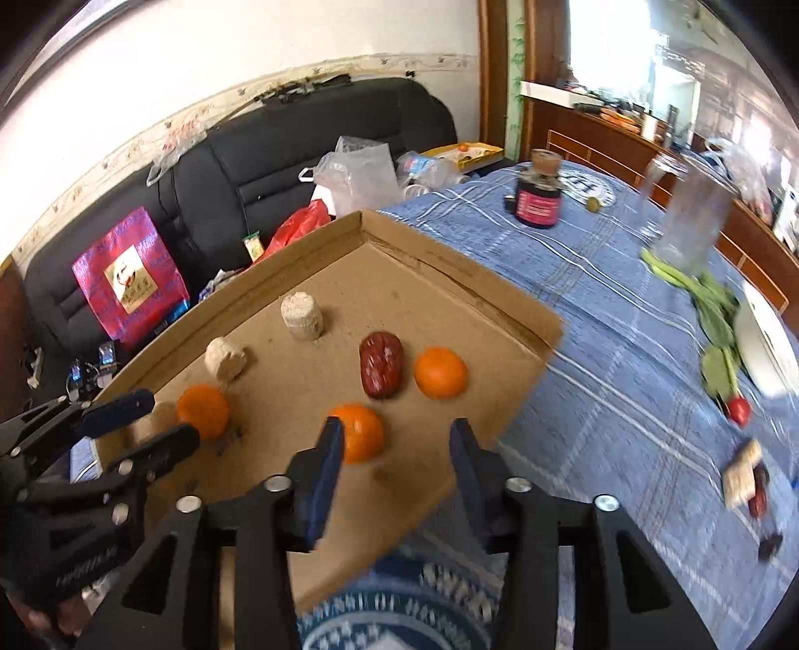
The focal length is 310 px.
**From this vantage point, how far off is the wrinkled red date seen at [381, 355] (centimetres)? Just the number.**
18.1

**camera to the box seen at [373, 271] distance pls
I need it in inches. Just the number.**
10.3

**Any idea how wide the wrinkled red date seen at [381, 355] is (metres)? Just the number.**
0.025

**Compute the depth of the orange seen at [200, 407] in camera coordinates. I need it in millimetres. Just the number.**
157

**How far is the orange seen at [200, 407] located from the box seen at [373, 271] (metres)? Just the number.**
0.176

